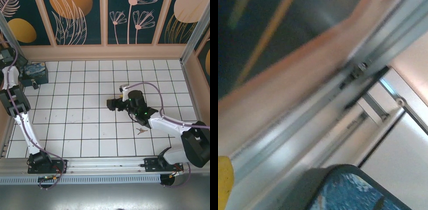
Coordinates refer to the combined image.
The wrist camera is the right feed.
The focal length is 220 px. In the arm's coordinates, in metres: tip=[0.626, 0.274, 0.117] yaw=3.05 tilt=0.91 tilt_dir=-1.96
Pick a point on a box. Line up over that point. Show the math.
Box: at (353, 198)
Where the gripper would land: (318, 170)
Gap right in the picture ≈ 0.017 m
Gap up in the picture ≈ -0.013 m
Picture right, in the arm's axes = (cos(yaw), sin(yaw)) = (cos(3.05), sin(3.05)) = (-0.996, 0.091)
Picture up, in the arm's axes = (-sin(yaw), cos(yaw)) = (-0.091, -0.996)
Move = gap right * picture right + gap up * picture up = 0.017 * (-0.996, 0.091) + (-0.013) * (-0.091, -0.996) = (-0.016, 0.014) m
New position = tip + move = (0.626, 0.274) + (-0.016, 0.014) = (0.610, 0.288) m
Distance to move = sqrt((-0.016)^2 + 0.014^2) = 0.021 m
Lined up before the move (within 0.02 m)? 0.021 >= 0.02, so no
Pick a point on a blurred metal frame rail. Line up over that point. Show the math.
Blurred metal frame rail: at (381, 45)
Where the gripper would land: (318, 170)
Gap right in the picture ≈ 0.071 m
Gap up in the picture ≈ 0.116 m
Picture right, in the arm's axes = (cos(yaw), sin(yaw)) = (cos(3.05), sin(3.05)) = (-0.996, 0.091)
Picture up, in the arm's axes = (-sin(yaw), cos(yaw)) = (-0.091, -0.996)
Move = gap right * picture right + gap up * picture up = 0.071 * (-0.996, 0.091) + 0.116 * (-0.091, -0.996) = (-0.081, -0.109) m
New position = tip + move = (0.626, 0.274) + (-0.081, -0.109) = (0.545, 0.165) m
Distance to move = sqrt((-0.081)^2 + (-0.109)^2) = 0.136 m
Lined up before the move (within 0.02 m)? 0.136 >= 0.02, so no
